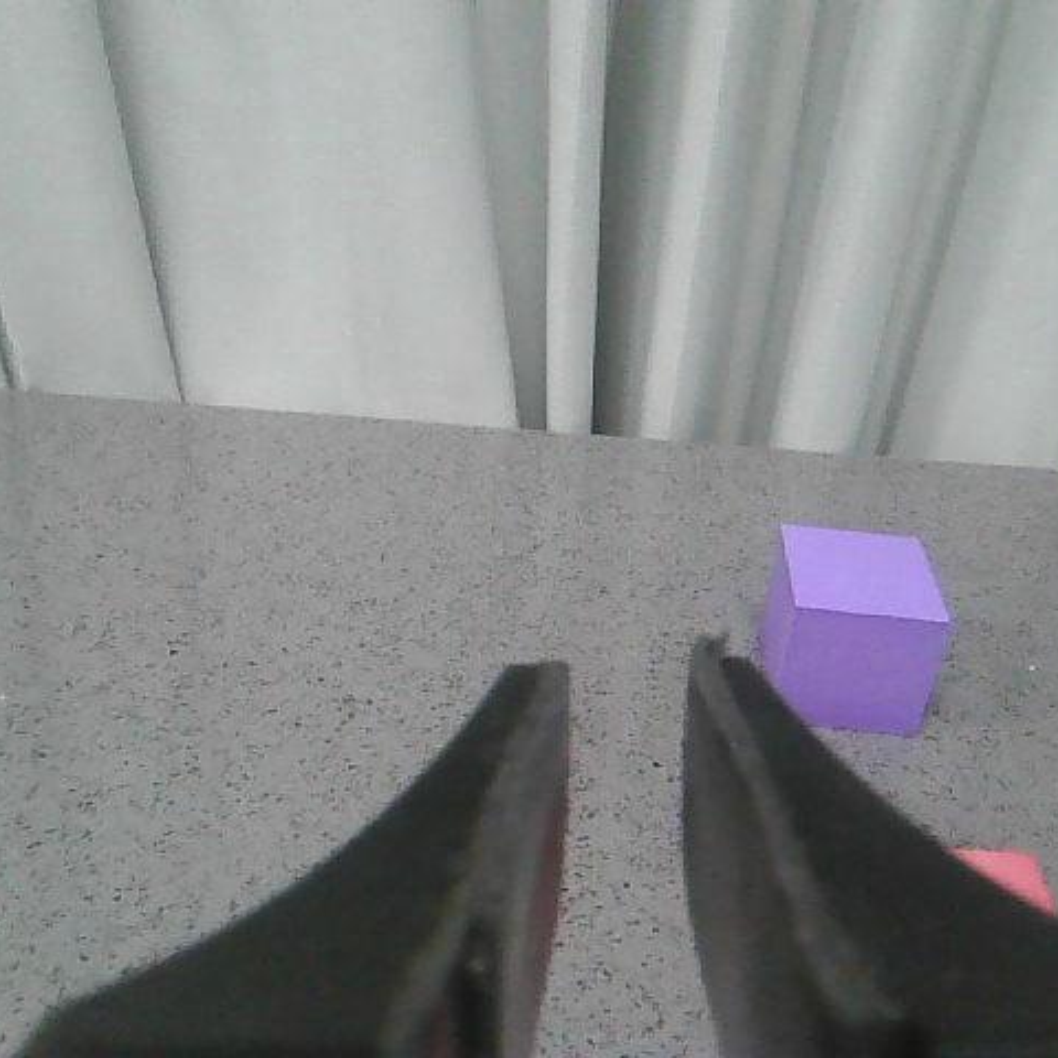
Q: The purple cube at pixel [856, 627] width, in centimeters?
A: About 8 cm, judging by the image.
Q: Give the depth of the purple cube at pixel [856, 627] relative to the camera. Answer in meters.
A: Estimated at 0.42 m.
